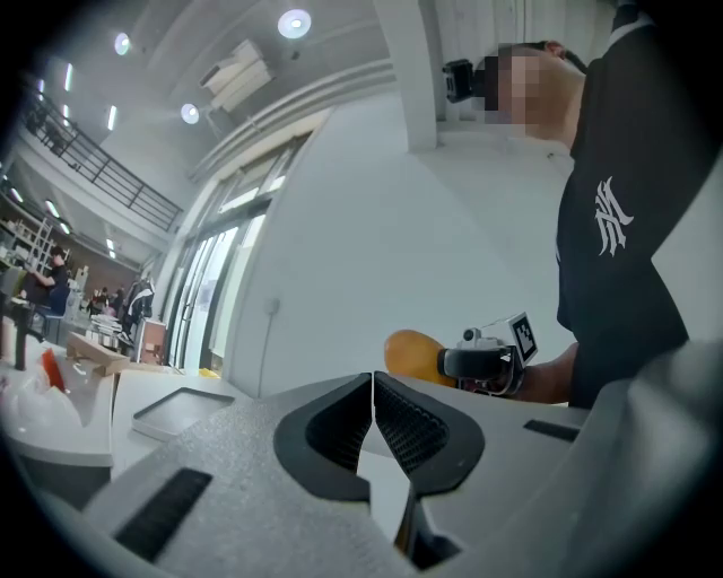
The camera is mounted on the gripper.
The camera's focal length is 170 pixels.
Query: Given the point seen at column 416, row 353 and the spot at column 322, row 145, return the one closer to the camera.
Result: point seen at column 416, row 353
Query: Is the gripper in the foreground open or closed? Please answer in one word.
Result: Closed
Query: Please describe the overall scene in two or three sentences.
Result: The photograph shows a bright, high-ceilinged indoor workspace viewed through a wide-angle lens, with a gripper in the foreground. On the right, a person in a dark shirt, wearing a head-mounted device, stands near a white wall beside a rounded orange object. On the left, there are tables, a tray, tall windows, a railed upper level and other people in the background.
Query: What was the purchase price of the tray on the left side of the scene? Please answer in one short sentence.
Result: The price of the tray cannot be determined from the photograph.
